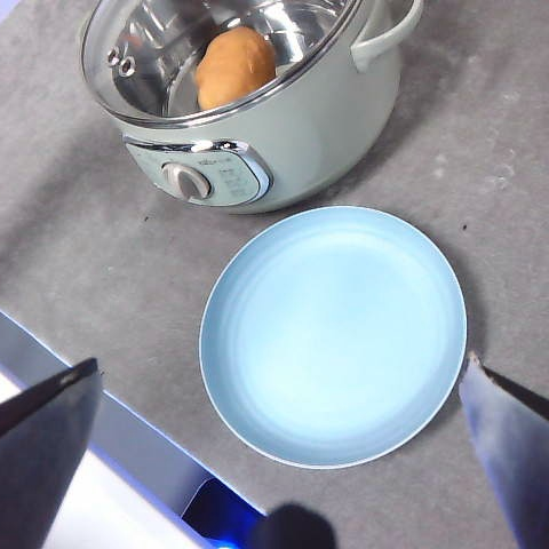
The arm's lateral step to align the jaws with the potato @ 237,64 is 35 mm left.
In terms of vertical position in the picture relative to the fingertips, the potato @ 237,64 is further up.
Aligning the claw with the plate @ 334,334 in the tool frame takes 40 mm right and 114 mm down.
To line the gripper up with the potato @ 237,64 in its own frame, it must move 78 mm up.
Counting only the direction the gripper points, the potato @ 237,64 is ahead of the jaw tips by 322 mm.
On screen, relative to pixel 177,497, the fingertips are higher.
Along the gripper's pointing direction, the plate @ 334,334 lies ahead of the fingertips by 235 mm.
